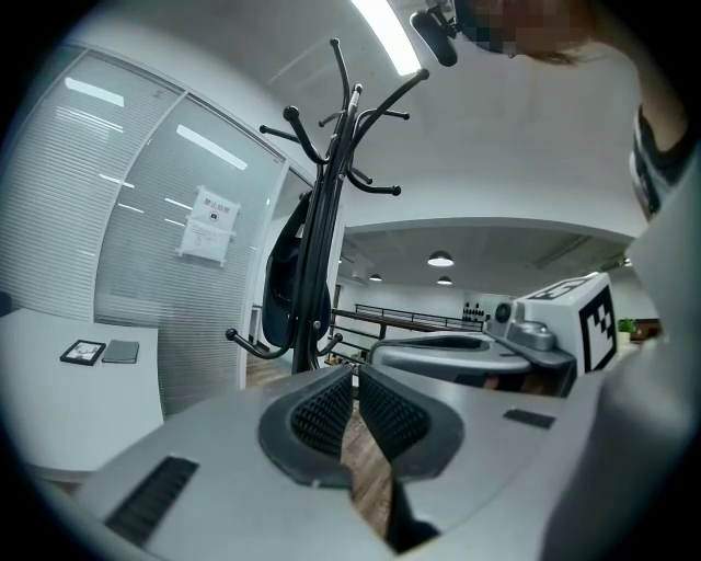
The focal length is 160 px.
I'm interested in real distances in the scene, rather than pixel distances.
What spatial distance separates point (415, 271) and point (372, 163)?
2.59m

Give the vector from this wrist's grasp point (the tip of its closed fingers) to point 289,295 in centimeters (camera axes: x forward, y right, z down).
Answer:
(17.4, -11.8, -2.6)

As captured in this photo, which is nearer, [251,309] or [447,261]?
[251,309]

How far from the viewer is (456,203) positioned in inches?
60.10

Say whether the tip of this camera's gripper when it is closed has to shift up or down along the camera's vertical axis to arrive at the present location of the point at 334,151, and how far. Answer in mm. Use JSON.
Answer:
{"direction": "up", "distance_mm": 285}

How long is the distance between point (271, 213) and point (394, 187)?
1.38 meters

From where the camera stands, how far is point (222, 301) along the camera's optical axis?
41.72 inches

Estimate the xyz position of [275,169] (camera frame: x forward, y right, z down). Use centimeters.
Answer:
(129.0, -70.5, -103.6)

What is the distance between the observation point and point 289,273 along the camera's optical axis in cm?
28.3

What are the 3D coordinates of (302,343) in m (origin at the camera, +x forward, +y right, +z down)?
(0.232, -0.072, 0.095)

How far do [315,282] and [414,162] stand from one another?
2.39 m

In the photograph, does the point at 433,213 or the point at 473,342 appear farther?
the point at 433,213

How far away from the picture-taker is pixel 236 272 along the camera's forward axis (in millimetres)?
1139

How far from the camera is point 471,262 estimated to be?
2.95m

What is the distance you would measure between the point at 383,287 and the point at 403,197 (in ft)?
9.20

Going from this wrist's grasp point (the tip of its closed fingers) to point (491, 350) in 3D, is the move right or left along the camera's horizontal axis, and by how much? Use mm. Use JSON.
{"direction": "right", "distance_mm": 90}

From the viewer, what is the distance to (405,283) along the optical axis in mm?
4136

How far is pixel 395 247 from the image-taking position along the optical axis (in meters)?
3.38

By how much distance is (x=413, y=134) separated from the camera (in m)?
1.61

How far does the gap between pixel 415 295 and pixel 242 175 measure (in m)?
4.06

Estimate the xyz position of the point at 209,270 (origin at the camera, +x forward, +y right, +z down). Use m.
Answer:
(0.953, -0.995, -0.071)

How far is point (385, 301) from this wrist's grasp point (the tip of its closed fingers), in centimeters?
430.0

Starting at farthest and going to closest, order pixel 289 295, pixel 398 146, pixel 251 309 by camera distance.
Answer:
pixel 398 146 → pixel 251 309 → pixel 289 295

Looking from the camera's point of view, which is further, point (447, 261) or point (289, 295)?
point (447, 261)

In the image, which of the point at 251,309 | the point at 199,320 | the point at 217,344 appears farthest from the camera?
the point at 251,309

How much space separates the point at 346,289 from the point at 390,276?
1.41 meters

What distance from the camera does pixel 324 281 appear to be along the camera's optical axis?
24.9 centimetres
